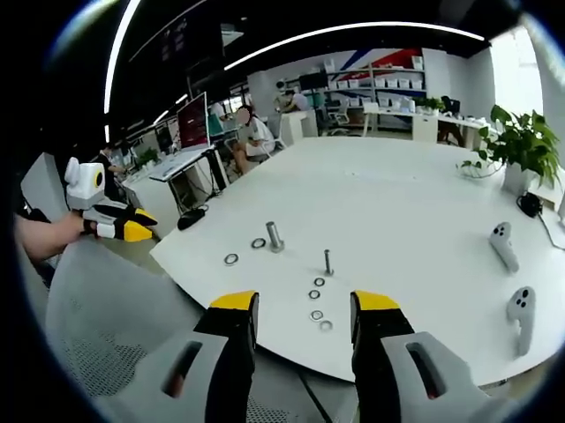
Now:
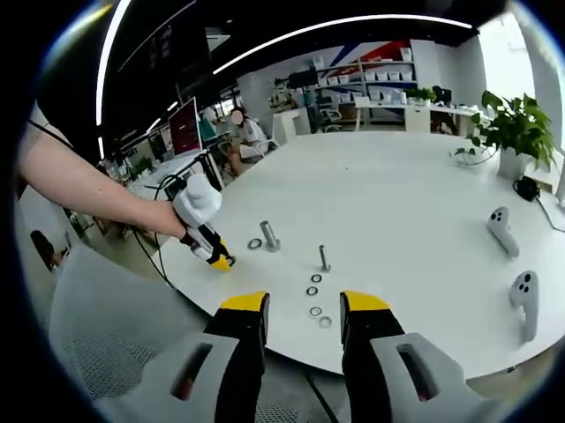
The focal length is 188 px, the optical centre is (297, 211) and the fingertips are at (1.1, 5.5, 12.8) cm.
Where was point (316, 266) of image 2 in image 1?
[320, 270]
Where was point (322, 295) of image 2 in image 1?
[324, 299]
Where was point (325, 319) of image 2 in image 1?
[326, 323]
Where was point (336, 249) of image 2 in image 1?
[340, 254]
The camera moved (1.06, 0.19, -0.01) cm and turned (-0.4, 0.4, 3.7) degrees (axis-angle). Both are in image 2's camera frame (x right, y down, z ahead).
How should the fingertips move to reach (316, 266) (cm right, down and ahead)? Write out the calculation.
Match in image 1: (320, 270)
Lens distortion: small
With the camera's turn undone = (320, 270) rotated by (0.4, -0.4, -3.7) degrees = (322, 267)
Disparity in x = 322 - 316 = 6 px, too small to triangulate
Estimated depth: about 33.3 cm
Right of the camera: about 3.5 cm
Down from the camera: about 10.2 cm
From the fingertips = (right, down, depth) - fingertips = (3.5, 10.2, 33.3) - (1.1, 5.5, 12.8) = (2.4, 4.7, 20.5) cm
Between the fingers? no
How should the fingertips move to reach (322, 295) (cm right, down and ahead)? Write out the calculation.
Match in image 1: (324, 299)
Lens distortion: small
With the camera's turn undone = (324, 299) rotated by (0.4, -0.4, -3.7) degrees = (328, 295)
Disparity in x = 328 - 322 = 6 px, too small to triangulate
Estimated depth: about 28.0 cm
Right of the camera: about 4.1 cm
Down from the camera: about 13.7 cm
From the fingertips = (right, down, depth) - fingertips = (4.1, 13.7, 28.0) - (1.1, 5.5, 12.8) = (3.0, 8.2, 15.2) cm
Between the fingers? no
